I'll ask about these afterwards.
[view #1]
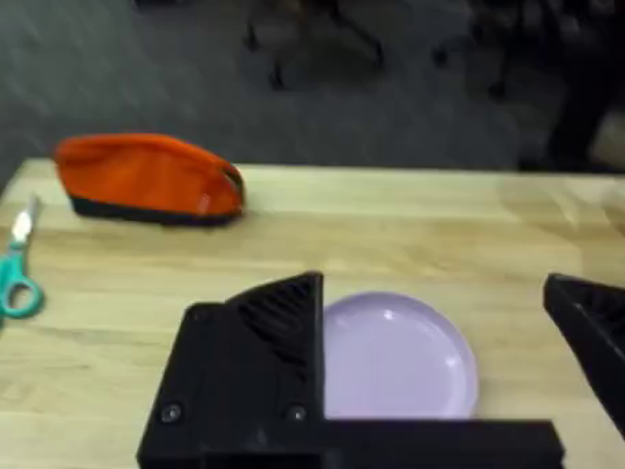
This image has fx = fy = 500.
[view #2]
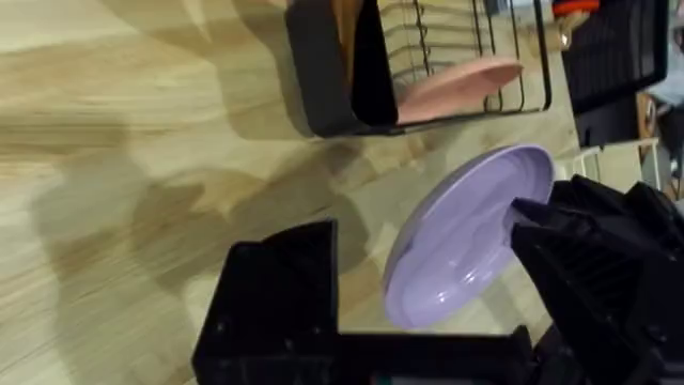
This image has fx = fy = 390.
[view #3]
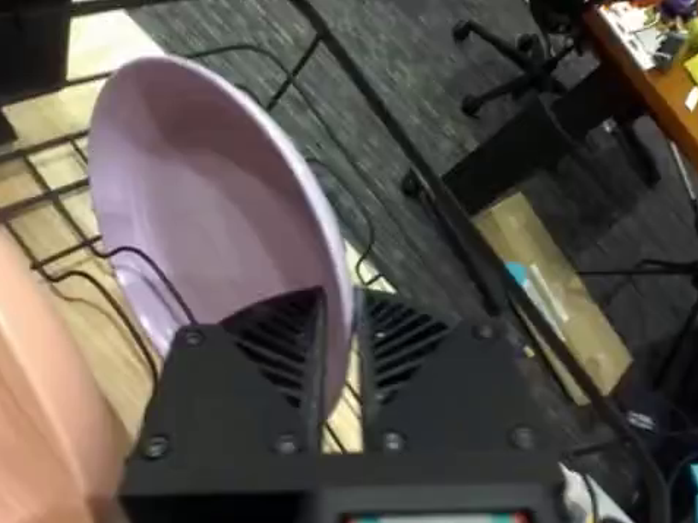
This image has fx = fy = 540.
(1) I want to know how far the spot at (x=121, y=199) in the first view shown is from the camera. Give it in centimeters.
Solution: 62.5 centimetres
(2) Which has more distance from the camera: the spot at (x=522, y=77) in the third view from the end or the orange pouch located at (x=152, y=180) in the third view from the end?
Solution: The spot at (x=522, y=77) in the third view from the end
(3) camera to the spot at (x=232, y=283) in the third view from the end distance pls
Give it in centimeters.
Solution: 57.4 centimetres
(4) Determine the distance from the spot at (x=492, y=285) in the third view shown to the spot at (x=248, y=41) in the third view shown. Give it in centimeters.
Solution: 107.2 centimetres
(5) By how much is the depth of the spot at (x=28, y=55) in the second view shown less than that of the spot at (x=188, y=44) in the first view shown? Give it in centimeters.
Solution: 255.6 centimetres
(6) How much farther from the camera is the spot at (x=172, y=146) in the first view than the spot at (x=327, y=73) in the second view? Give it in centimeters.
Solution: 21.8 centimetres
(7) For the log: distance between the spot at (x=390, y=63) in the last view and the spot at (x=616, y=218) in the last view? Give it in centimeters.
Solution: 115.7 centimetres
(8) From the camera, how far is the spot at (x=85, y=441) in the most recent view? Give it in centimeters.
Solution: 12.9 centimetres
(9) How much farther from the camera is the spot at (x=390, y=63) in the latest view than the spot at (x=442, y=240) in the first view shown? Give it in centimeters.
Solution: 134.7 centimetres
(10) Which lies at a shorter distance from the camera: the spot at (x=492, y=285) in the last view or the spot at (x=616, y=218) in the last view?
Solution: The spot at (x=492, y=285) in the last view
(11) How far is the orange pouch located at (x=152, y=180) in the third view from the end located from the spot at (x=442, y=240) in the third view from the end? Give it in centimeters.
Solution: 35.7 centimetres
